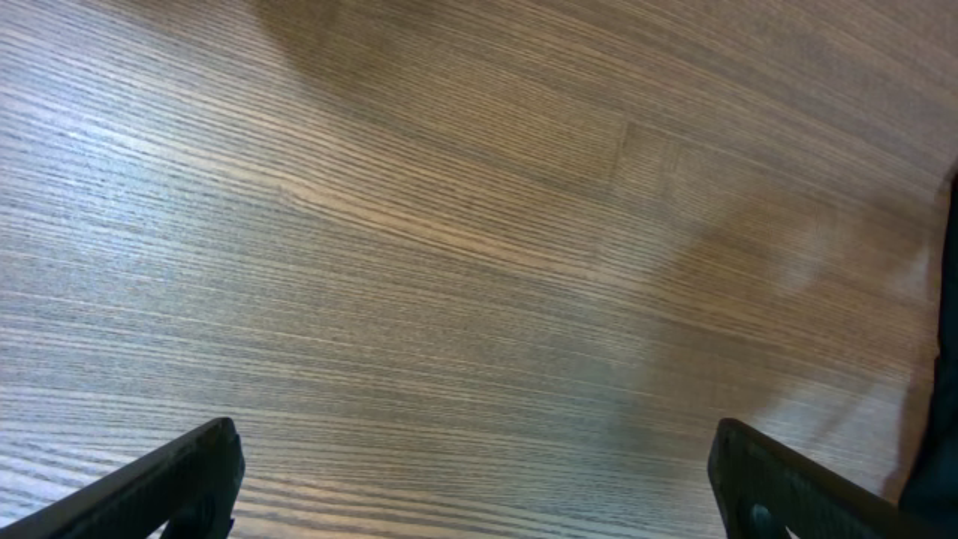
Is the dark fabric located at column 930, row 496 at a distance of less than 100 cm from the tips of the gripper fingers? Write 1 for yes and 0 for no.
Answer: 1
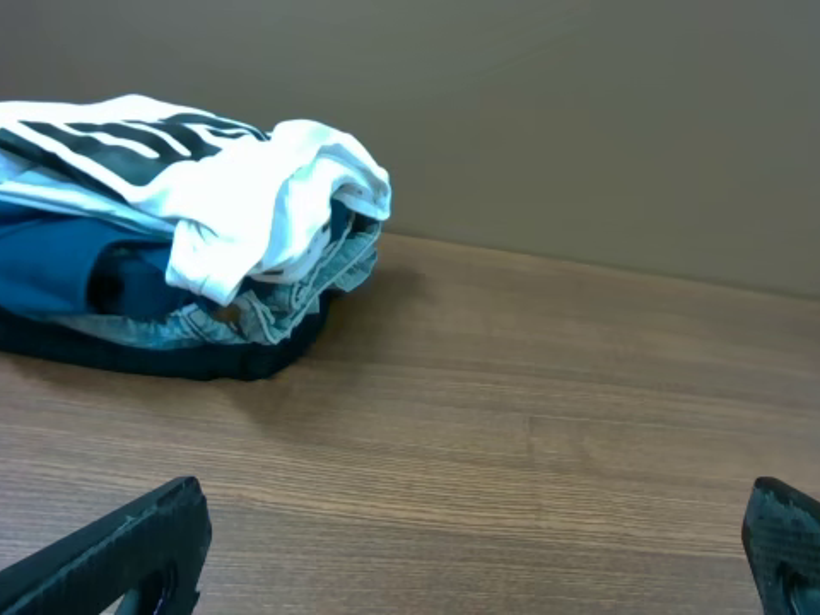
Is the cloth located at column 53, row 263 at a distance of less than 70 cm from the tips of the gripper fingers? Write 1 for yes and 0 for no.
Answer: 1
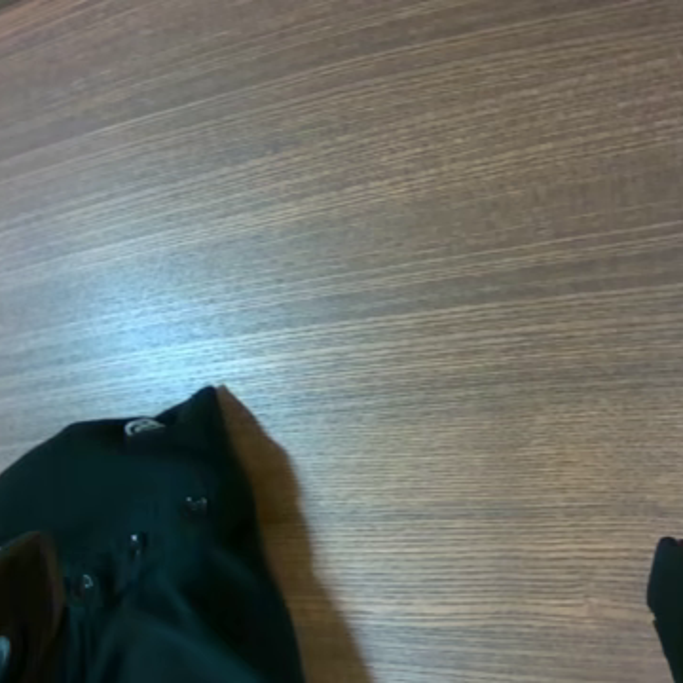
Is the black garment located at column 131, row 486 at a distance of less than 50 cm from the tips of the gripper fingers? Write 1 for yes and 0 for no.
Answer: 1
